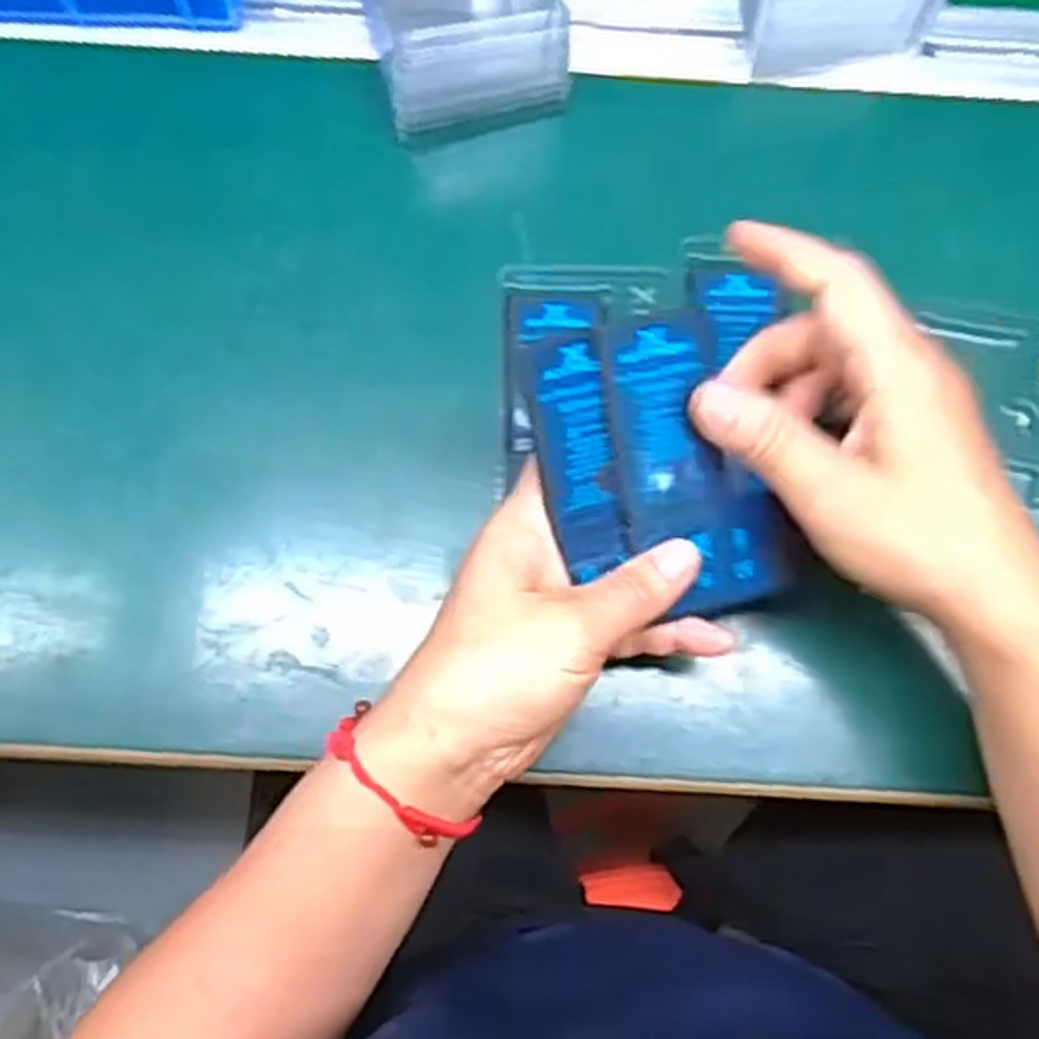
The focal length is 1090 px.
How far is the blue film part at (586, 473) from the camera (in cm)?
36.0
